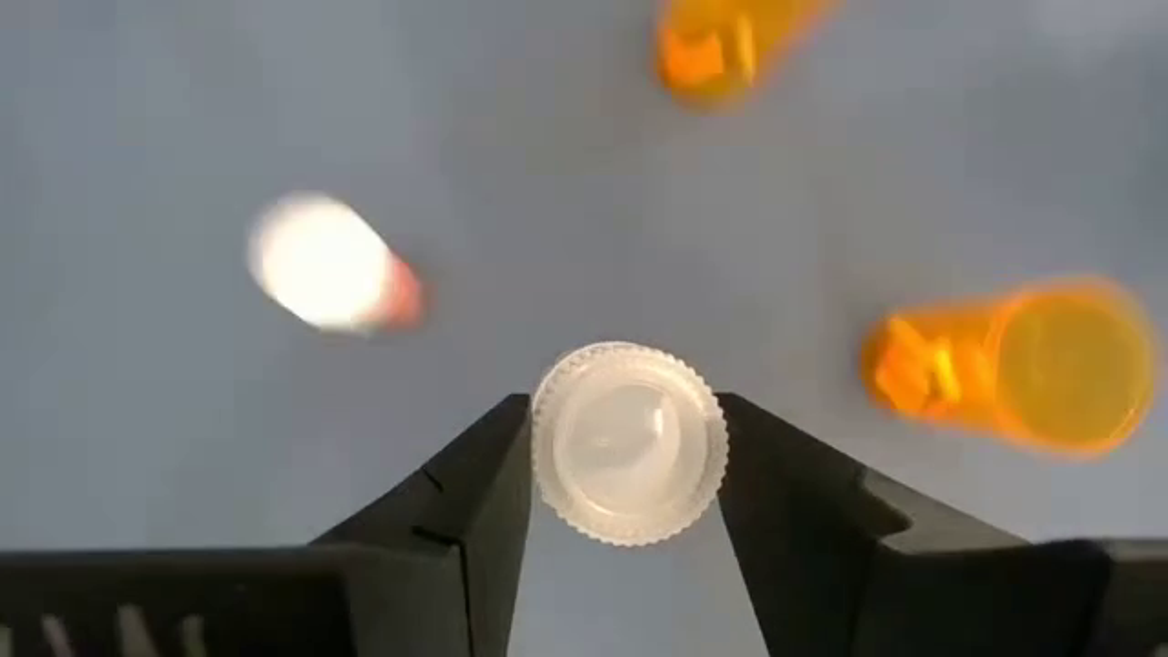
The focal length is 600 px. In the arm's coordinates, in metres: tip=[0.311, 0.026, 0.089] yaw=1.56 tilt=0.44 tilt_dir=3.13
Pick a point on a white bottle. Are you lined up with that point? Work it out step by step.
White bottle: at (630, 444)
Going straight down, the gripper lands at: (638, 426)
Gap right in the image ≈ -0.002 m
Gap up in the image ≈ -0.002 m
Image right, in the arm's axes = (cos(yaw), sin(yaw)) = (cos(1.56), sin(1.56)) = (0.011, 1.000)
Image up, in the arm's axes = (-sin(yaw), cos(yaw)) = (-1.000, 0.011)
Move = gap right * image right + gap up * image up = -0.002 * (0.011, 1.000) + (-0.002) * (-1.000, 0.011) = (0.002, -0.002) m
New position = tip + move = (0.311, 0.026) + (0.002, -0.002) = (0.313, 0.024) m
Length of the move = sqrt(0.002^2 + (-0.002)^2) = 0.003 m
Lined up (within 0.02 m)? 0.003 < 0.02, so yes
